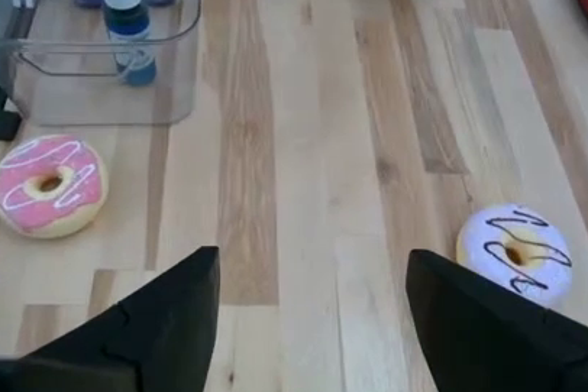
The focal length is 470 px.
Name the horizontal side of the pink donut at pixel 49,177, as seen in the picture, where the gripper is. Right.
Starting from the pink donut at pixel 49,177, which way in the image do you go to reach the white donut at pixel 510,243: up or down? Down.
Which side of the image would the white donut at pixel 510,243 move toward on its way to the pink donut at pixel 49,177, the left or the right? Left.
